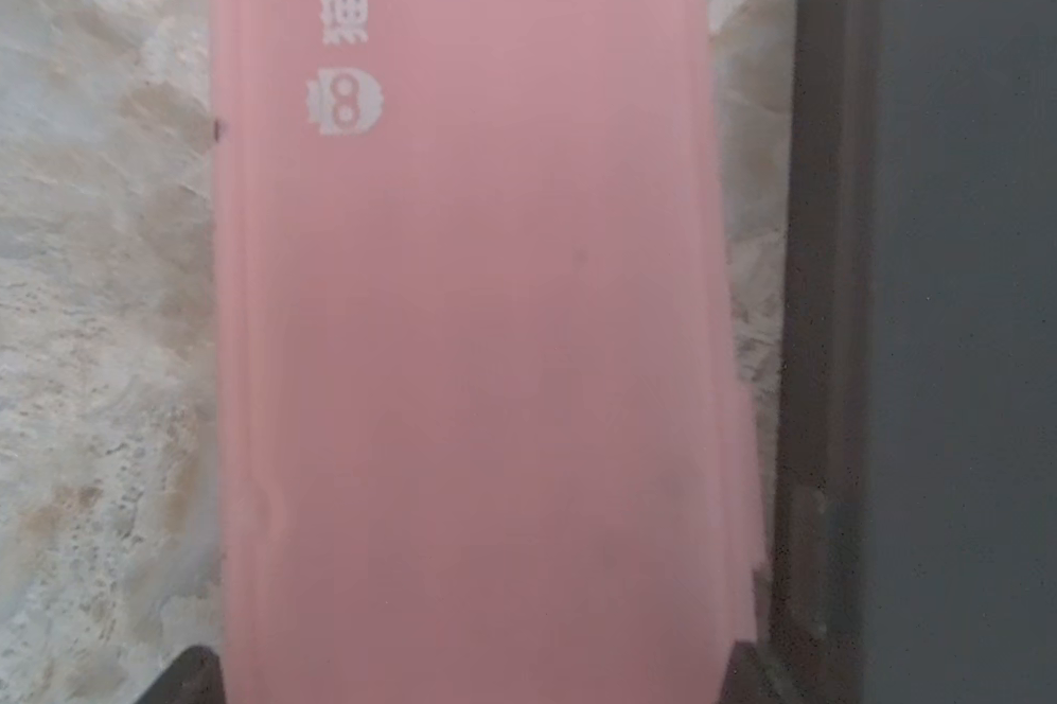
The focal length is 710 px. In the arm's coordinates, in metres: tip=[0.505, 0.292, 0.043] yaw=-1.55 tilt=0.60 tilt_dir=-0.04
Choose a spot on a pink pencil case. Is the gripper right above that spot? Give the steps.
Pink pencil case: at (459, 212)
Spot straight below the gripper: (473, 617)
Offset right in the picture ≈ -0.004 m
Offset up in the picture ≈ 0.058 m
Picture right, in the arm's axes = (cos(yaw), sin(yaw)) = (cos(-1.55), sin(-1.55)) = (0.021, -1.000)
Picture up, in the arm's axes = (-sin(yaw), cos(yaw)) = (1.000, 0.021)
Move = offset right * picture right + offset up * picture up = -0.004 * (0.021, -1.000) + 0.058 * (1.000, 0.021) = (0.058, 0.005) m
Target = tip + move = (0.505, 0.292) + (0.058, 0.005) = (0.563, 0.297) m
Length of the move = sqrt(0.058^2 + 0.005^2) = 0.058 m
Lined up (within 0.02 m)? 0.058 >= 0.02, so no
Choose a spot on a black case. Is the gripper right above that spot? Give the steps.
Black case: at (1052, 309)
Spot straight below the gripper: (473, 617)
Offset right in the picture ≈ 0.079 m
Offset up in the picture ≈ 0.045 m
Picture right, in the arm's axes = (cos(yaw), sin(yaw)) = (cos(-1.55), sin(-1.55)) = (0.021, -1.000)
Picture up, in the arm's axes = (-sin(yaw), cos(yaw)) = (1.000, 0.021)
Move = offset right * picture right + offset up * picture up = 0.079 * (0.021, -1.000) + 0.045 * (1.000, 0.021) = (0.047, -0.078) m
Target = tip + move = (0.505, 0.292) + (0.047, -0.078) = (0.552, 0.214) m
Length of the move = sqrt(0.047^2 + (-0.078)^2) = 0.091 m
Lined up (within 0.02 m)? 0.091 >= 0.02, so no
